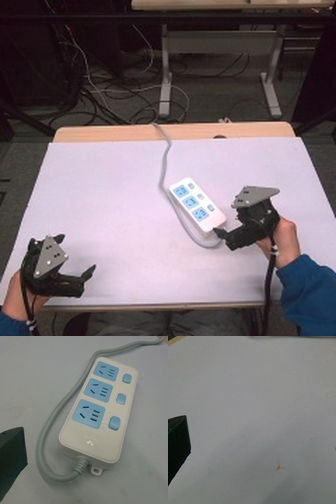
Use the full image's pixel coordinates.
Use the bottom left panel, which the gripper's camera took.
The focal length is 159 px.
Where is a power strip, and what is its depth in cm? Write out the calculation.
Pixel: (102, 409)
Edge pixels: (75, 402), (126, 427)
Apparent size = sqrt((126 - 75)^2 + (427 - 402)^2) = 57 px
Real size: about 6.9 cm
Depth = focal length * real size / apparent size = 159 * 6.9 / 57 = 19.2 cm
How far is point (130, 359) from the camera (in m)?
0.306
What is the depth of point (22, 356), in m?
0.265
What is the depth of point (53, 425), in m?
0.209
